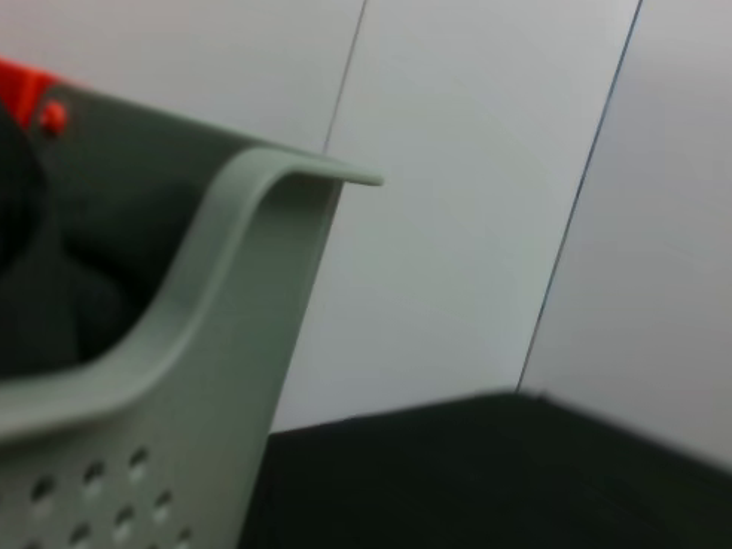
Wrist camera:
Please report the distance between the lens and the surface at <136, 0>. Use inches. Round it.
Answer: It's roughly 18 inches from the lens.
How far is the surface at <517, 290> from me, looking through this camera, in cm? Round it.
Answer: Estimated at 83 centimetres.
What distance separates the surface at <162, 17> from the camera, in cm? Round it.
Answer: 46 centimetres, roughly.
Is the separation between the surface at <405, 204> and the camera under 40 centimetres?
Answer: no
